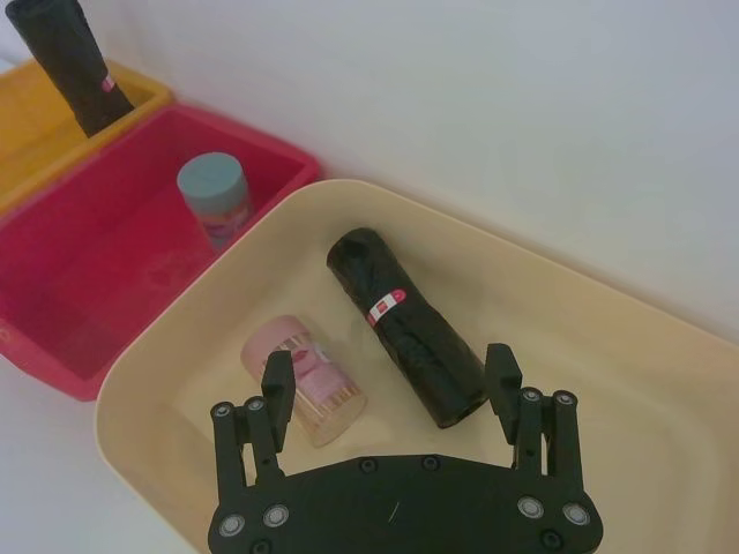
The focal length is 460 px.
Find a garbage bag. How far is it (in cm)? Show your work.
Pixel: (408, 323)
Edge pixels: (348, 232), (473, 412)
Apparent span = sqrt((473 - 348)^2 + (412 - 232)^2) = 219 px
Actual span: about 16.1 cm
Depth = focal length * actual span / apparent span = 460 * 16.1 / 219 = 33.8 cm
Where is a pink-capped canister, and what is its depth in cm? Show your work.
Pixel: (304, 381)
Edge pixels: (258, 328), (348, 428)
Apparent span = sqrt((348 - 258)^2 + (428 - 328)^2) = 135 px
Actual span: about 9.3 cm
Depth = focal length * actual span / apparent span = 460 * 9.3 / 135 = 31.7 cm
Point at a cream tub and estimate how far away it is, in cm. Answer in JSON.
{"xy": [647, 381], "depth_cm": 30.2}
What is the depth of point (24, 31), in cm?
34.3
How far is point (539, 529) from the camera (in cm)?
9.9
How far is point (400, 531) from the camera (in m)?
0.099
